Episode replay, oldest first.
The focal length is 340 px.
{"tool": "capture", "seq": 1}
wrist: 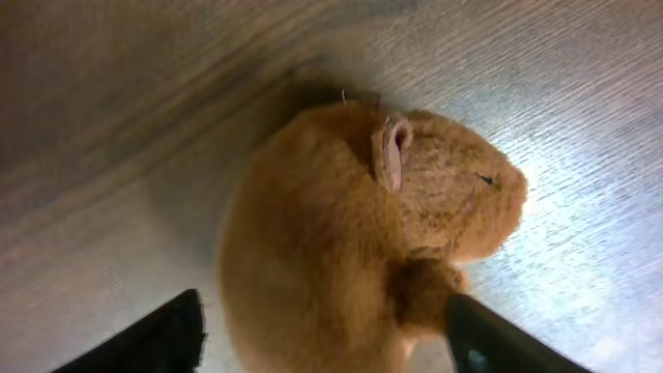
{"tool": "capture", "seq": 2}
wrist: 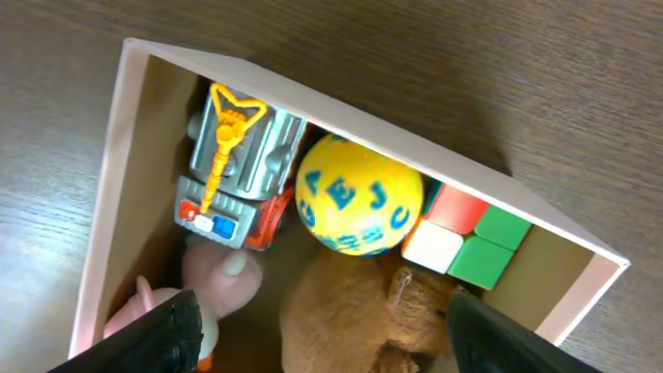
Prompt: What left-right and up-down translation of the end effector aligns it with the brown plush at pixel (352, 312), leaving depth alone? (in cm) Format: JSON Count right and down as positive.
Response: {"right_cm": 1.2, "down_cm": 6.0}

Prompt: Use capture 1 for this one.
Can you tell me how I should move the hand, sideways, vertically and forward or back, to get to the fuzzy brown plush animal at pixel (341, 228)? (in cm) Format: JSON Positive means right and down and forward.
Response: {"right_cm": 0.4, "down_cm": -1.8, "forward_cm": 1.4}

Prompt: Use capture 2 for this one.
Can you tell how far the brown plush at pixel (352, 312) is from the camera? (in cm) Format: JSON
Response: {"value_cm": 17.2}

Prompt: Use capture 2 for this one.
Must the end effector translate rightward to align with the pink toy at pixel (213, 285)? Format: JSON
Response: {"value": false}

